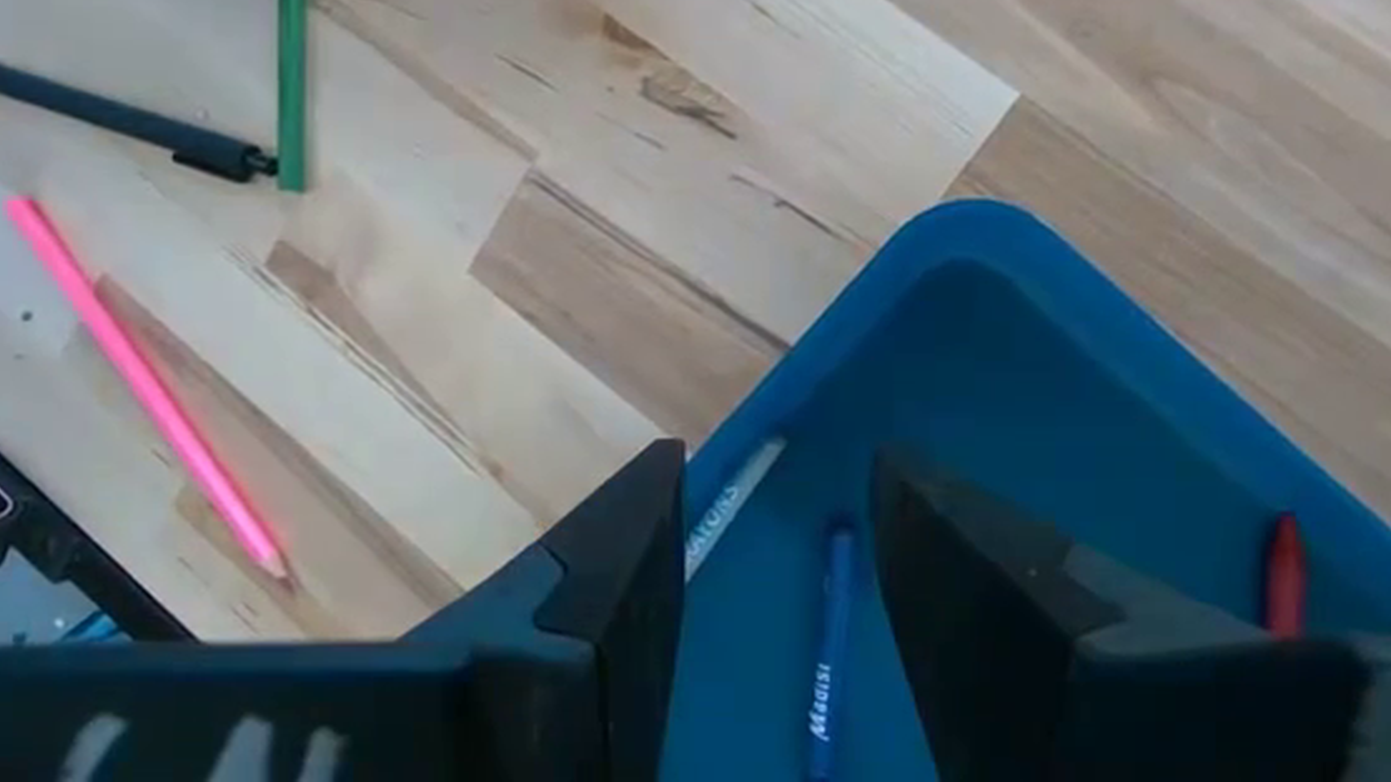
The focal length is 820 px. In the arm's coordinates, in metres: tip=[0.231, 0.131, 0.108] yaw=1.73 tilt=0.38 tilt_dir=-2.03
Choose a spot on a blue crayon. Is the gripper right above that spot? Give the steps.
Blue crayon: pixel (825, 657)
Spot straight below the gripper: (887, 345)
Gap right in the image ≈ -0.014 m
Gap up in the image ≈ -0.090 m
Image right, in the arm's axes = (cos(yaw), sin(yaw)) = (cos(1.73), sin(1.73)) = (-0.159, 0.987)
Image up, in the arm's axes = (-sin(yaw), cos(yaw)) = (-0.987, -0.159)
Move = gap right × image right + gap up × image up = -0.014 × (-0.159, 0.987) + (-0.090) × (-0.987, -0.159) = (0.091, 0.000) m
Goal = tip + move = (0.231, 0.131) + (0.091, 0.000) = (0.322, 0.131) m
Distance to move = √(0.091² + 0.000²) = 0.091 m
Lined up (within 0.02 m)? 0.091 ≥ 0.02, so no
